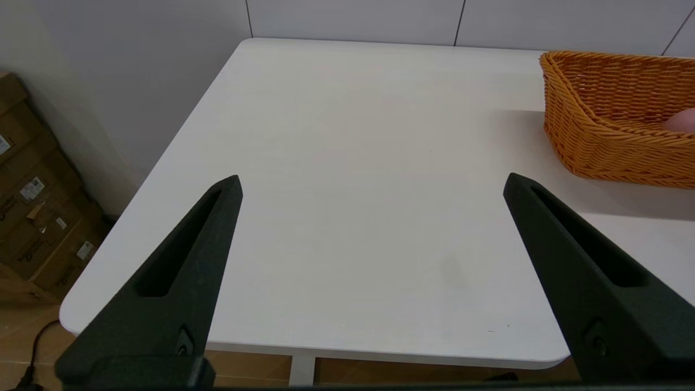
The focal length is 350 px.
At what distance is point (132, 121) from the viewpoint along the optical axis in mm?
819

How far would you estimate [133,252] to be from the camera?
1.035 feet

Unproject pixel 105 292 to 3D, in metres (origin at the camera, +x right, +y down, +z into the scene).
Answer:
(-0.206, 0.077, 0.288)

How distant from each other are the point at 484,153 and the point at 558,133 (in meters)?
0.092

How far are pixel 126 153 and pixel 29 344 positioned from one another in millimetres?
640

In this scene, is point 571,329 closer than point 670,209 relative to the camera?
Yes

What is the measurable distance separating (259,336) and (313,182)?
0.176 meters

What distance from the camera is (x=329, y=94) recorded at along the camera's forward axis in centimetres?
52.7

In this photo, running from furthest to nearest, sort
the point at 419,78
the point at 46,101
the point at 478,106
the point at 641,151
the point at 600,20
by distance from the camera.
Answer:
the point at 46,101
the point at 600,20
the point at 419,78
the point at 478,106
the point at 641,151

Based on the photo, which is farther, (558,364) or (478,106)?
(478,106)

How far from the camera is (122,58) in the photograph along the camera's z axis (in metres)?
0.709

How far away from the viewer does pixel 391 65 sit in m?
0.601

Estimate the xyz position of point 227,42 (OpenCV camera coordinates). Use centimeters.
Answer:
(-24.4, -30.8, 67.9)

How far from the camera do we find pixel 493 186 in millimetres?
396

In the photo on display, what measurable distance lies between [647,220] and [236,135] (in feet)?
1.573

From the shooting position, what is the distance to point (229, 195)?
103 millimetres

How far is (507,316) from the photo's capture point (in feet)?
0.944
